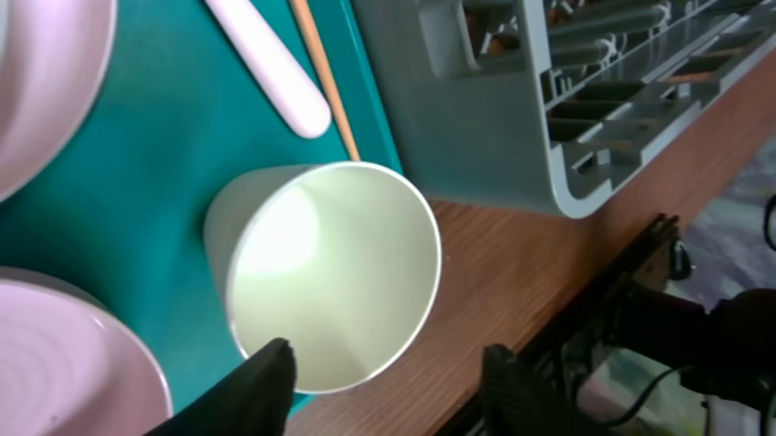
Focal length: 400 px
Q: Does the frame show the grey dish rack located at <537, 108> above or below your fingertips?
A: Above.
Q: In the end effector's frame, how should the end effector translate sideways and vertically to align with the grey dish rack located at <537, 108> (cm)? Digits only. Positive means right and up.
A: 5.5, 4.6
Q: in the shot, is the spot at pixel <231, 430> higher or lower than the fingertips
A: Lower.
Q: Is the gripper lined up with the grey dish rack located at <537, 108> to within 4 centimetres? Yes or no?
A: No.
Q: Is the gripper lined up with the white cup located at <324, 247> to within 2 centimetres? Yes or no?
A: No.
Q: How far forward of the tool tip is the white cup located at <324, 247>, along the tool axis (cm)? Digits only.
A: 8.9
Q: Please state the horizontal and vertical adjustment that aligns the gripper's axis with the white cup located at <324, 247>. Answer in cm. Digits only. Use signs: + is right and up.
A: -3.0, -2.1
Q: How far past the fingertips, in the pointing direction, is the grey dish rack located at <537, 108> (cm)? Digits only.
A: 7.5
